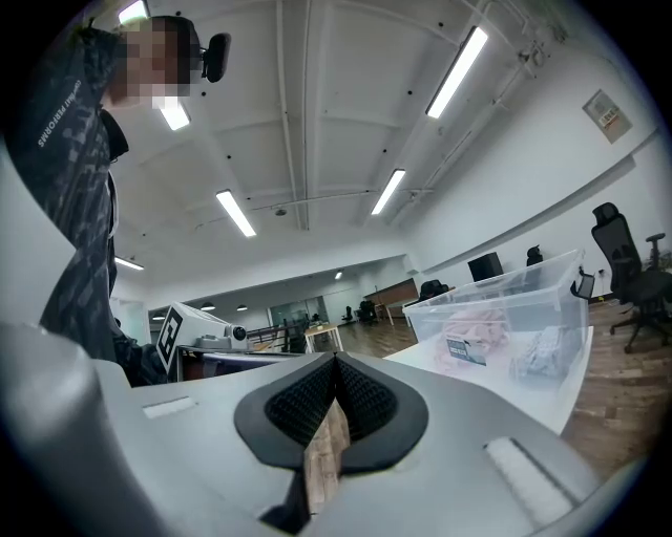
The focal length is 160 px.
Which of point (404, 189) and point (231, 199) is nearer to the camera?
point (231, 199)

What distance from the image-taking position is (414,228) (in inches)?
160.24

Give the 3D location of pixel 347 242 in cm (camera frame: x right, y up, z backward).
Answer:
(26.7, 79.3, -418.2)

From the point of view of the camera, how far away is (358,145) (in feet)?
7.028

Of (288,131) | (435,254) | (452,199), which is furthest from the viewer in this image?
(435,254)

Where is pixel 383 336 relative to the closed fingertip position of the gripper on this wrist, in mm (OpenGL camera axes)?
(1284, -1692, -3971)

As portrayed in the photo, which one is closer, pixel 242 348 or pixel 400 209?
pixel 242 348

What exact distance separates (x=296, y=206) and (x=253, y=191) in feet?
2.981

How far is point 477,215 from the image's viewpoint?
2.273 meters

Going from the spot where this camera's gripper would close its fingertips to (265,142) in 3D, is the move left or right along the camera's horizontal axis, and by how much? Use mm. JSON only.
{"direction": "left", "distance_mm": 1035}

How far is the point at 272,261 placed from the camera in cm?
372.4

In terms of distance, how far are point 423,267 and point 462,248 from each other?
1387 mm

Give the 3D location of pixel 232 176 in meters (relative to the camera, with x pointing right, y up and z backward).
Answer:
(-1.779, 1.636, -2.176)

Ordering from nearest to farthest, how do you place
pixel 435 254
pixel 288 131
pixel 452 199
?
pixel 288 131 → pixel 452 199 → pixel 435 254

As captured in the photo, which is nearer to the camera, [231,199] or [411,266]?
[231,199]

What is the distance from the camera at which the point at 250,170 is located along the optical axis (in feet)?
7.203

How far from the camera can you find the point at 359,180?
295.8cm

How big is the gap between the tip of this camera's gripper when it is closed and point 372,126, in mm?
2857

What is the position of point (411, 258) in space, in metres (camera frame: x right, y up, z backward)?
(2.165, 0.408, -4.385)

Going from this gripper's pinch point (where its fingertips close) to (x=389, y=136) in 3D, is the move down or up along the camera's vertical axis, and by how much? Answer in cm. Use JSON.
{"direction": "up", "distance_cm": 224.4}

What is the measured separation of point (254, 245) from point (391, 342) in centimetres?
406.6

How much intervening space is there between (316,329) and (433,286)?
2.602m

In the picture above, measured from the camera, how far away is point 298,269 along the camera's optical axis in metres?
3.792

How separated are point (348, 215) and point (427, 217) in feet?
6.711

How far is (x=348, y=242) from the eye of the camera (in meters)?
4.185

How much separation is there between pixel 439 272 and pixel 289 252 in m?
3.846

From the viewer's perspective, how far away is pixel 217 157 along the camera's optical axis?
1712 mm
